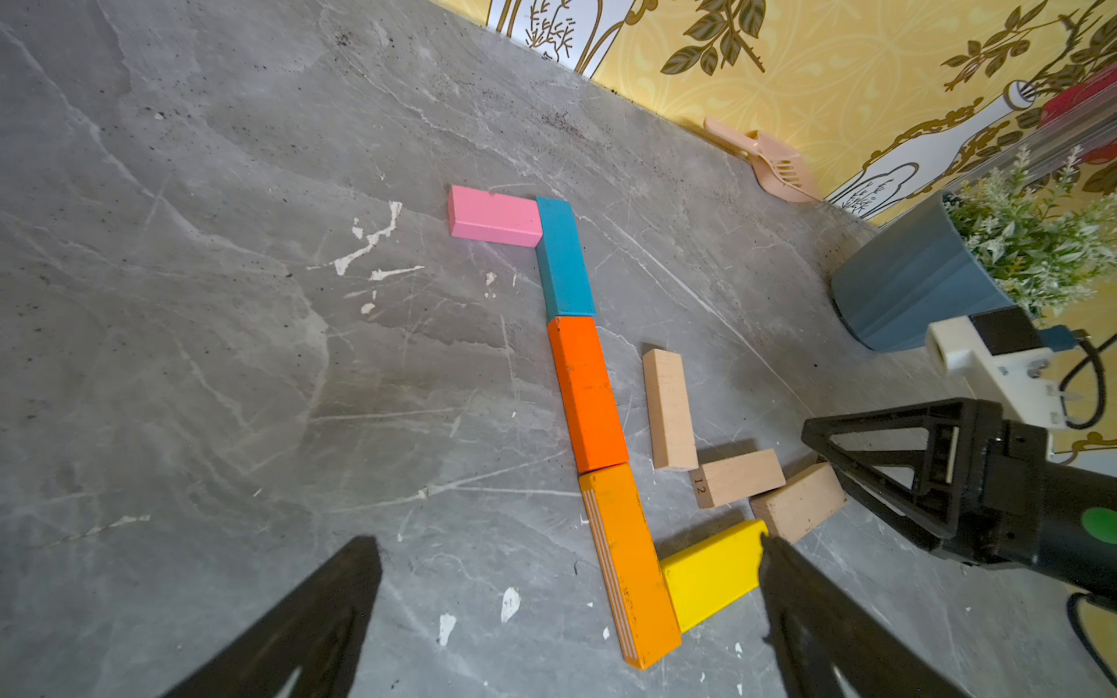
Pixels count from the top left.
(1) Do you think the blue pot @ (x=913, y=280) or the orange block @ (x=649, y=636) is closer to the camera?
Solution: the orange block
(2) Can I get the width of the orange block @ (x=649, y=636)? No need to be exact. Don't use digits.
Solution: thirty-one millimetres
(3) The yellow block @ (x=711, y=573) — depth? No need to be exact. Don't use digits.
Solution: two hundred twenty-two millimetres
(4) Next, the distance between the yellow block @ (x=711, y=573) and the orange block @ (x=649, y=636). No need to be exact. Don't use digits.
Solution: fifty-two millimetres
